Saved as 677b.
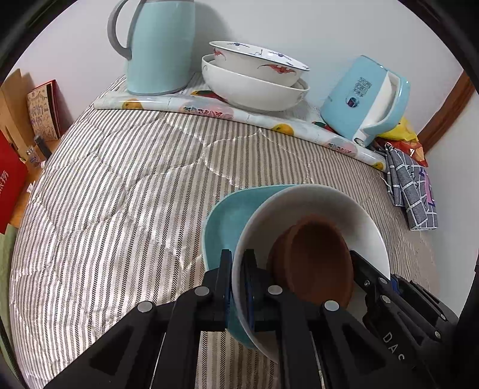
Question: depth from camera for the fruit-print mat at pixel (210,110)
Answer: 24.7 cm or so.

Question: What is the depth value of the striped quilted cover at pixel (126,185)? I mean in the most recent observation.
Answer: Maybe 18.1 cm.

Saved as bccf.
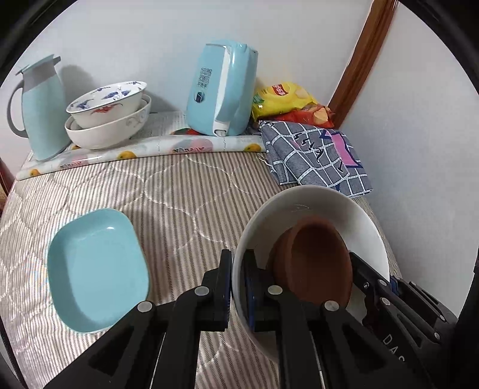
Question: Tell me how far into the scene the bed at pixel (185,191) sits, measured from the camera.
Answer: That's 28.6 cm.

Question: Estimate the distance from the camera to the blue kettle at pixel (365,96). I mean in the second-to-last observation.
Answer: Its depth is about 24.2 cm.

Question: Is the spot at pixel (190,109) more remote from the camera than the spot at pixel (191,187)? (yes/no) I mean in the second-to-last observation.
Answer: yes

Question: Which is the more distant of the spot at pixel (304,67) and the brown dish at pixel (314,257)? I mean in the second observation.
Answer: The spot at pixel (304,67), by depth.

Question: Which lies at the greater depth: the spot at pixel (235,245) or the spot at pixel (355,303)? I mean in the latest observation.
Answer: The spot at pixel (235,245) is further.

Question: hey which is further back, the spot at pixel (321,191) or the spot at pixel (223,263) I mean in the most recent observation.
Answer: I'd go with the spot at pixel (321,191).

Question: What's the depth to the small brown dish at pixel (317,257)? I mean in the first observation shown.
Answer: I'd say 12.1 cm.

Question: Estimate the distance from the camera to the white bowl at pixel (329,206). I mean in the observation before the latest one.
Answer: About 13.1 cm from the camera.

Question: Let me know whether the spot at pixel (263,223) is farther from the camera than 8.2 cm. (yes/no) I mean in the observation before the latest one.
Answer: yes

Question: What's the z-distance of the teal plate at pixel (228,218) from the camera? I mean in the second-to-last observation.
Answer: It's roughly 16.4 cm from the lens.

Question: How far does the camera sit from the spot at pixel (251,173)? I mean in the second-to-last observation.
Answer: Maybe 22.7 cm.

